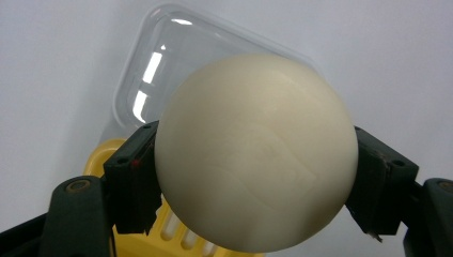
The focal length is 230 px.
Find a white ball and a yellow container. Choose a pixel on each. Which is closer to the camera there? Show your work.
White ball: pixel (256, 140), depth ~ 6.7 cm
Yellow container: pixel (172, 241), depth ~ 17.4 cm
Depths: 6.7 < 17.4
Answer: white ball
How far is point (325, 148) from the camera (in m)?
0.069
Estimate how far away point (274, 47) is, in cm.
17.4
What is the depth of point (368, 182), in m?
0.074
